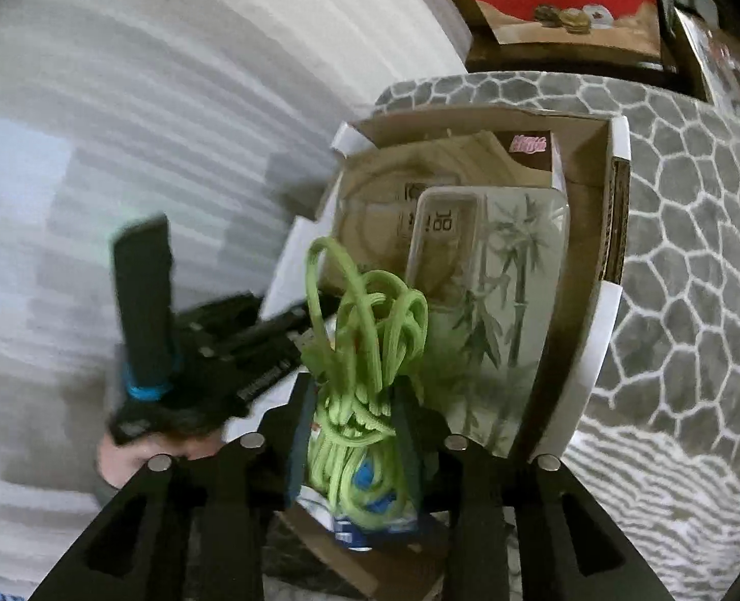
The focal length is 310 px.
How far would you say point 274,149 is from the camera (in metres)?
0.376

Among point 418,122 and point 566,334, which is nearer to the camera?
point 566,334

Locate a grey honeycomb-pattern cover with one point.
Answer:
(688, 217)

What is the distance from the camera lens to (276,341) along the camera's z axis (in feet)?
0.526

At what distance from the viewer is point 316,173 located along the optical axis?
43.3cm

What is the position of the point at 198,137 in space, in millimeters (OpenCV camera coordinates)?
(-204, -199, 300)

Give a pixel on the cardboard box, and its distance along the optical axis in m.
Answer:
[583,157], 0.122 m

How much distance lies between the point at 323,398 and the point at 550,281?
0.099 metres

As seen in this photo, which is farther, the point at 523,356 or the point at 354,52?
the point at 354,52

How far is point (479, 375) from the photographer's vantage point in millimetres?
122

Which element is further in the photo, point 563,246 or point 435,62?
point 435,62

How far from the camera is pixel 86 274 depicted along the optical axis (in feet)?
0.881

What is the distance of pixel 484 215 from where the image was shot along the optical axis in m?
0.126

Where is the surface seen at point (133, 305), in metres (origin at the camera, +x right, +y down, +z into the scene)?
(-0.103, 0.002, 0.108)

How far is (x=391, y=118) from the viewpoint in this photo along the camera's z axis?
0.569ft

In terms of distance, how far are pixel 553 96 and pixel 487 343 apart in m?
0.188

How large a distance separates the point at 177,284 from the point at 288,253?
0.292 meters

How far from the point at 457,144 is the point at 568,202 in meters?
0.074

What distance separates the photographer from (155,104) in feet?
0.780
